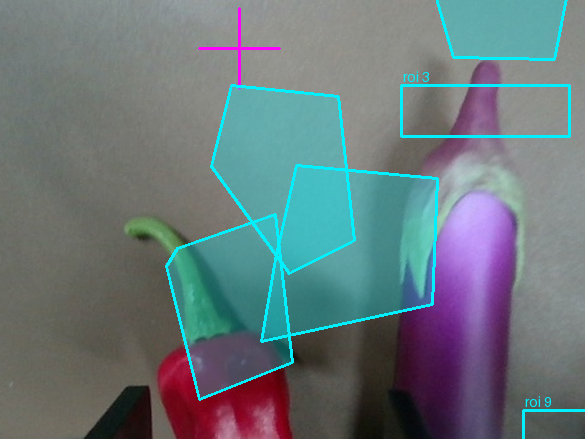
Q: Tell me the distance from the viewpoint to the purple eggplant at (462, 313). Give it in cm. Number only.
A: 14.2
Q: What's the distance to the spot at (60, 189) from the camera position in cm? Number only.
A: 17.9
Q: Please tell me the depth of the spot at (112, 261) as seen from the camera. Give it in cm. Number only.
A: 18.2
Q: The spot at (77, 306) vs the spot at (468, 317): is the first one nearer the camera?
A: no
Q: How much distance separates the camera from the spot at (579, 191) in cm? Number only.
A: 17.3
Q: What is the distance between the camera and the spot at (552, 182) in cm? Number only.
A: 17.3
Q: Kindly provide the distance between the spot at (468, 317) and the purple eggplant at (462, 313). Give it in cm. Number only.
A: 0.2
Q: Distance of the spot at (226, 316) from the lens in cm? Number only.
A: 18.2
